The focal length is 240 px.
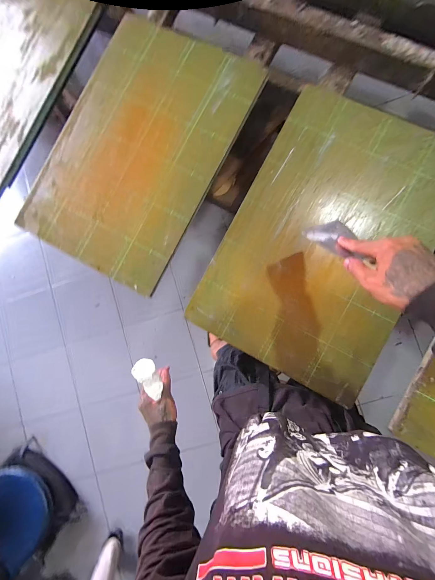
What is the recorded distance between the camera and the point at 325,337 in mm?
505

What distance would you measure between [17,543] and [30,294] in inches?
51.15

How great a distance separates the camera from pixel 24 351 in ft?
4.847

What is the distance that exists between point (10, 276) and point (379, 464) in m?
1.913

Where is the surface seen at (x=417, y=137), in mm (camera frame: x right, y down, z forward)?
(421, -319, 506)

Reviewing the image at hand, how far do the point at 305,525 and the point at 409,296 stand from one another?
0.250 m

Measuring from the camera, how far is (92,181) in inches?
22.51

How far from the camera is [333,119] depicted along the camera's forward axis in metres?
0.527

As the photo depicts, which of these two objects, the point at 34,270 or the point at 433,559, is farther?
the point at 34,270

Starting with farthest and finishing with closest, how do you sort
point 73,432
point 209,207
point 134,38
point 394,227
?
point 73,432 > point 209,207 > point 134,38 > point 394,227

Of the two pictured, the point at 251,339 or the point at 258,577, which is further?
the point at 251,339

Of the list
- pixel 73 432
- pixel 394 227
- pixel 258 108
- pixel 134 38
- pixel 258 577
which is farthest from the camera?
pixel 73 432

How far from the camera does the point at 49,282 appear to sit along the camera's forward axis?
1474 millimetres

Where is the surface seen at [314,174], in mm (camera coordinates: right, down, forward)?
(212, -253, 529)

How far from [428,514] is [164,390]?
44.1 centimetres

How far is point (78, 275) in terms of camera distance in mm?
1449

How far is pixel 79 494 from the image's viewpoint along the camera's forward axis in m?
1.400

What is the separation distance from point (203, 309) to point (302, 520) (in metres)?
0.373

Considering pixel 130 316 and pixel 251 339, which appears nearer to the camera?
pixel 251 339

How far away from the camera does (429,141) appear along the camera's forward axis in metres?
0.502

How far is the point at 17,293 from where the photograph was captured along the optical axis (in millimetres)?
1492

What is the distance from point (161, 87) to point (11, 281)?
1533mm

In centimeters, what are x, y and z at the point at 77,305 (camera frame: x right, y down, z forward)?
(-84.5, 9.6, 146.0)
